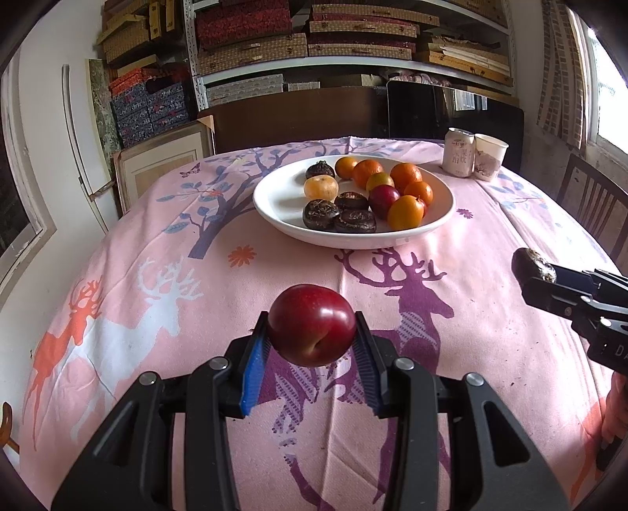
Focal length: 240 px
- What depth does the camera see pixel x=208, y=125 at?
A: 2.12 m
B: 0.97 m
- B
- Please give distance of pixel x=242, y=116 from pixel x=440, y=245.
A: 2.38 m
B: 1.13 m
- B
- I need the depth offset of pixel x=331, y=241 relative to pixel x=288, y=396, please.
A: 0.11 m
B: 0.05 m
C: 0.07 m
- C
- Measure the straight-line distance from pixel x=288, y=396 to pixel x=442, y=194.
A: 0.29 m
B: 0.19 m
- A
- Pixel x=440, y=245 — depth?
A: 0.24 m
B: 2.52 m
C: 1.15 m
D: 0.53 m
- A
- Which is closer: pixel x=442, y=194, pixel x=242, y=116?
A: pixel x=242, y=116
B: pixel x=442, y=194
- B
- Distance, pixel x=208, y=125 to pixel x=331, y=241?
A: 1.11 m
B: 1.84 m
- A
